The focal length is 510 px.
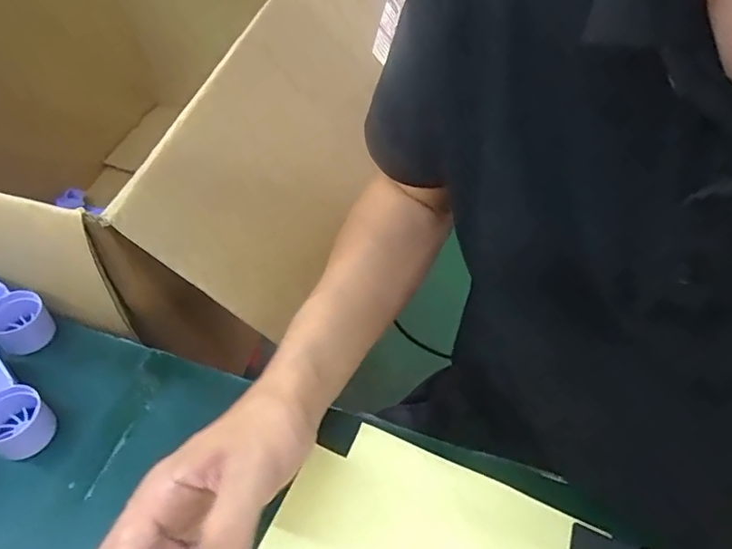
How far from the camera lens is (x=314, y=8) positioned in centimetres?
69.4

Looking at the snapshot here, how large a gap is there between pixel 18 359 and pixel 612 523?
43.8cm

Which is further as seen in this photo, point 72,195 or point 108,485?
point 72,195

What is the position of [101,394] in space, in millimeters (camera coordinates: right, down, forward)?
(-196, 89, 374)

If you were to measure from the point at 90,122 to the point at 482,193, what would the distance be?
3.326 feet

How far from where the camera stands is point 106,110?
3.440 ft

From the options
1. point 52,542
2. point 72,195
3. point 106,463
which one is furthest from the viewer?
point 72,195

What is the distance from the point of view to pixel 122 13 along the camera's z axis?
0.88 meters

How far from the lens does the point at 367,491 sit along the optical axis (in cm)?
34.9

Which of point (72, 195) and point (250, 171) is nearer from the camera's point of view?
point (250, 171)

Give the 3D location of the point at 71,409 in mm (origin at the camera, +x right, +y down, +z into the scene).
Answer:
(-214, 97, 365)

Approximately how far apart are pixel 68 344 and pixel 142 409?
0.09 meters

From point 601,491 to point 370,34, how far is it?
2.366 feet

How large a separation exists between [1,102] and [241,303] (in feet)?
2.10

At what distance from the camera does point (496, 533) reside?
335 millimetres

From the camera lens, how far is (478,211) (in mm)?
326

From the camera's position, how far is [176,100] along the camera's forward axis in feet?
4.39

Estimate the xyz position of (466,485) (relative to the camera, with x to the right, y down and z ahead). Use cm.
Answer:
(6.8, 14.4, 35.1)

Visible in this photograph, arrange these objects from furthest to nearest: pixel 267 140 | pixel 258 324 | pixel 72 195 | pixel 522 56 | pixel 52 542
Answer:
pixel 72 195 > pixel 267 140 > pixel 258 324 > pixel 52 542 > pixel 522 56

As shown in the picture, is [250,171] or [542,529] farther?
[250,171]

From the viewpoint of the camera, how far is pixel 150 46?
108.1 centimetres

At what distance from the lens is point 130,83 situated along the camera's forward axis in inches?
44.86

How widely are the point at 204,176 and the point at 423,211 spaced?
0.584 ft
